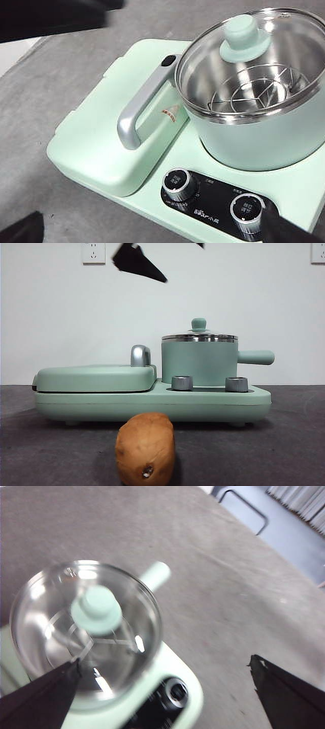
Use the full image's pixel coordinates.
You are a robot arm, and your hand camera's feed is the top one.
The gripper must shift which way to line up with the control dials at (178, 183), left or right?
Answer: Right
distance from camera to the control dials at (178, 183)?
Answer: Approx. 37.2 cm
